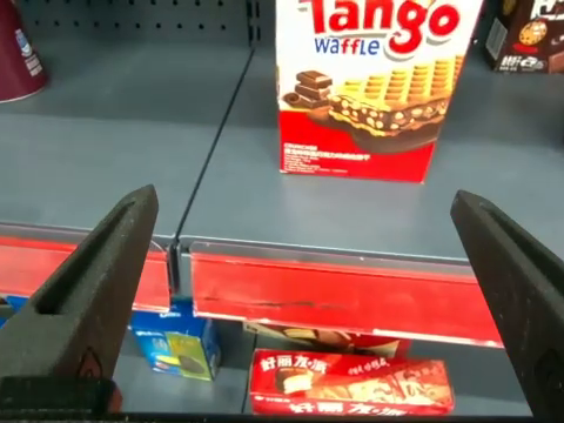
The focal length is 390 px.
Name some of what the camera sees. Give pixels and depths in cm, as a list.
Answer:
- waffle box [377,81]: 20.7 cm

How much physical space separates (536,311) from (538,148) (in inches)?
9.60

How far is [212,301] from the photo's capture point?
0.235 metres

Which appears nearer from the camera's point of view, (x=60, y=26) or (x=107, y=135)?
(x=107, y=135)

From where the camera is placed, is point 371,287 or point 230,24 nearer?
point 371,287

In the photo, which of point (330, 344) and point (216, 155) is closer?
point (216, 155)

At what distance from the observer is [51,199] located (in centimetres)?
25.3

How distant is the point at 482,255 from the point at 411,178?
151 mm

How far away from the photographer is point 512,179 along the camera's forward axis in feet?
0.834

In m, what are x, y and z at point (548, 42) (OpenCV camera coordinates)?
(0.238, -0.151, 0.340)

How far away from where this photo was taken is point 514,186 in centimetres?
25.0

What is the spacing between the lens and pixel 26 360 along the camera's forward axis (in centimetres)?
6.4

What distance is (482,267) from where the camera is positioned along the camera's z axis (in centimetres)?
10.4

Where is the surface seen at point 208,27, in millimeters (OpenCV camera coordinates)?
(-81, -201, 417)

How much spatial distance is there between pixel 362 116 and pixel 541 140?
0.516 feet

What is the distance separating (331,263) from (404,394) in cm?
30.3

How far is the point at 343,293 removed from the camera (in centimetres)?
22.3

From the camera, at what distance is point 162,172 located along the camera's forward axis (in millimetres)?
269
